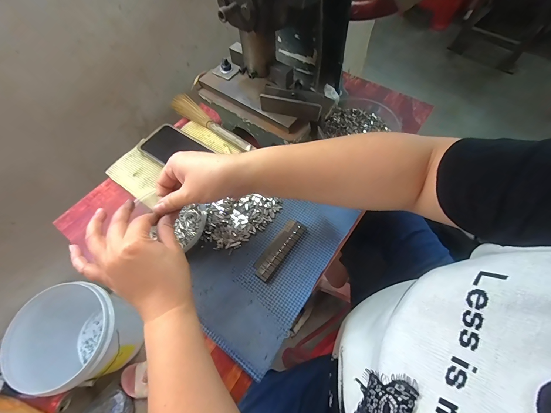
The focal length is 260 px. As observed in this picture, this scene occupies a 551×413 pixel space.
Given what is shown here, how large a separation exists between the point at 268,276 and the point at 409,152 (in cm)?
22.7

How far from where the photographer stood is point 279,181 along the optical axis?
11.56 inches

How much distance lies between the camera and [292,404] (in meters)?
0.430

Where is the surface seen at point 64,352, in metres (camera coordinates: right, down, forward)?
(-0.688, 0.479, 0.855)

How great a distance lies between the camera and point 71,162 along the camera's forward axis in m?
0.585

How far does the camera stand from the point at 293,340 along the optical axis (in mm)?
1003

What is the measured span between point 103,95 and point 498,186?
679 mm

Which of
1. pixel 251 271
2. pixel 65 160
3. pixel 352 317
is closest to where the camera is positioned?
pixel 251 271

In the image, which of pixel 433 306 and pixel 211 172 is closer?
pixel 433 306

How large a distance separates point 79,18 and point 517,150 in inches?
25.33

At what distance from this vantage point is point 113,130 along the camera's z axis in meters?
0.608

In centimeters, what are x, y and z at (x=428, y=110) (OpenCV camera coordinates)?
(30.0, -18.9, 51.3)

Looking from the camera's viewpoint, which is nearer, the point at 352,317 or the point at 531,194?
the point at 531,194

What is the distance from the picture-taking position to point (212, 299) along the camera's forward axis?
0.354m

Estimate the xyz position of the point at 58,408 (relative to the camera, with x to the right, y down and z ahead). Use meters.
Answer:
(-0.578, 0.540, 0.699)

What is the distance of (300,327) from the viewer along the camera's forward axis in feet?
3.352

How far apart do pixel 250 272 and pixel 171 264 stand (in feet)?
0.412

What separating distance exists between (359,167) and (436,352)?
0.182m

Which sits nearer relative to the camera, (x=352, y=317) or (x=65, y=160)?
(x=352, y=317)

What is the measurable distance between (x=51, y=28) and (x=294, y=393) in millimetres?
722

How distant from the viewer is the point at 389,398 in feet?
0.675

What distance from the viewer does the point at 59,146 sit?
0.545 meters

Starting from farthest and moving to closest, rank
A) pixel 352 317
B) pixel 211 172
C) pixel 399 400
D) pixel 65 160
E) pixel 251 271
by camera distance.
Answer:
1. pixel 65 160
2. pixel 352 317
3. pixel 251 271
4. pixel 211 172
5. pixel 399 400
